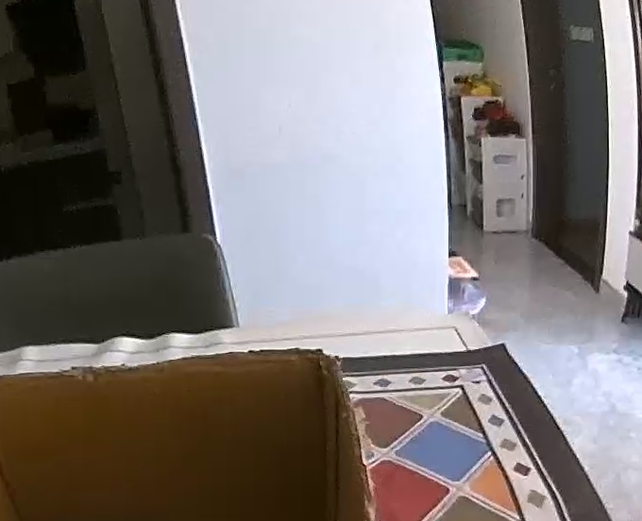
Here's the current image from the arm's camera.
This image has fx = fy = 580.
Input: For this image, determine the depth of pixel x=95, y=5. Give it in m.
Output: approximately 1.486 m
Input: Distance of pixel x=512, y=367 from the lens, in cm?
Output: approximately 60.1 cm
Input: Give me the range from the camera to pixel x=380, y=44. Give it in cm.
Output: approximately 135.1 cm
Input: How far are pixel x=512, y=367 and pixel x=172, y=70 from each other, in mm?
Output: approximately 1061 mm
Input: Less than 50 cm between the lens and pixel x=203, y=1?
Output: no
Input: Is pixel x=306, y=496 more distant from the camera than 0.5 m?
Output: no
